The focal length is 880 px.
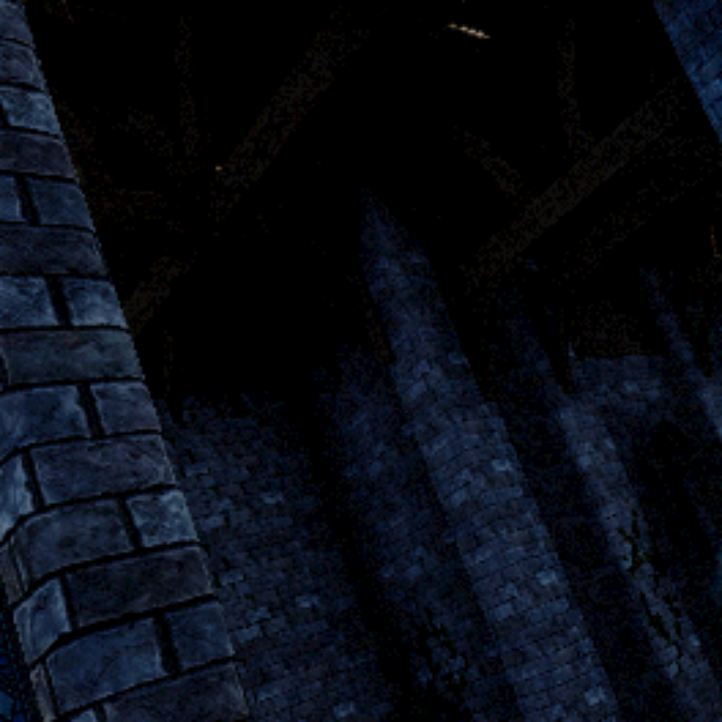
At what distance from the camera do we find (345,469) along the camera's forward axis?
12.9 meters

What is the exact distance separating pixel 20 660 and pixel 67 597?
862 centimetres

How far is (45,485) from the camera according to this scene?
2887 mm

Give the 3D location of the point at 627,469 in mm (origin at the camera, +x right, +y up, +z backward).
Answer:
(4026, -1643, -12523)

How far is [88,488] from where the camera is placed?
2.94 m

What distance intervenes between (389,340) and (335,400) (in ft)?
6.12

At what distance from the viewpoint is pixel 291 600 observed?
12041 mm

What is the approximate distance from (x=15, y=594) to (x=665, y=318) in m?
13.4

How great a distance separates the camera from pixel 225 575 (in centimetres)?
1174

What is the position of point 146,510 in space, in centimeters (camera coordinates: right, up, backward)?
(-67, -51, -300)

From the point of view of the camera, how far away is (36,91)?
366 cm

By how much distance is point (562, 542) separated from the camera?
11.0 m

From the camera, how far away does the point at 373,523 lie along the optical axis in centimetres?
1250

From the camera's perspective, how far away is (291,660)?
11594mm

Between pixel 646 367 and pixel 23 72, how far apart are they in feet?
39.8

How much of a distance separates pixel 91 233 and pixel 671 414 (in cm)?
1215

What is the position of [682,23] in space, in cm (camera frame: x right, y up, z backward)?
(302, 310, -804)
